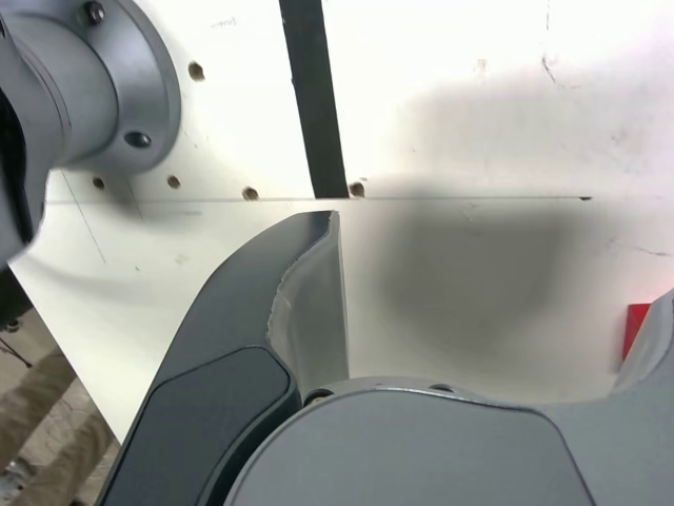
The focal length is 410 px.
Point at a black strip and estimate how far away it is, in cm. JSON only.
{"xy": [312, 83], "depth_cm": 20.1}
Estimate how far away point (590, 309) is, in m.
0.224
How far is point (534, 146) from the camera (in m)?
0.189
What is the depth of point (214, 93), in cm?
21.6
